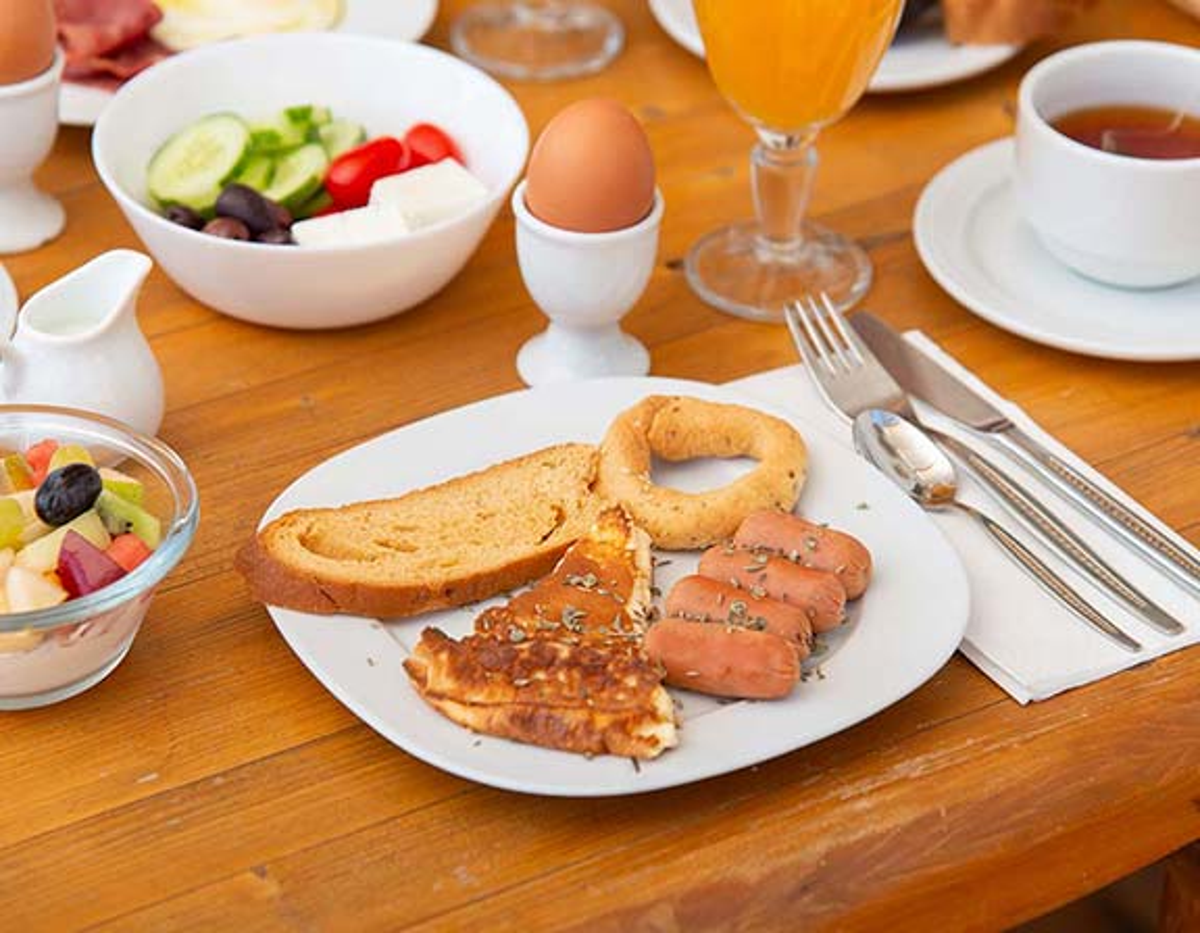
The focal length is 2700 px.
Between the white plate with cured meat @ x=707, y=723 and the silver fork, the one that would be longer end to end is the white plate with cured meat.
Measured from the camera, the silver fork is forty-two inches away.
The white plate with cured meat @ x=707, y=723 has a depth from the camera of thirty-five inches.
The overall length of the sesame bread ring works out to three inches.
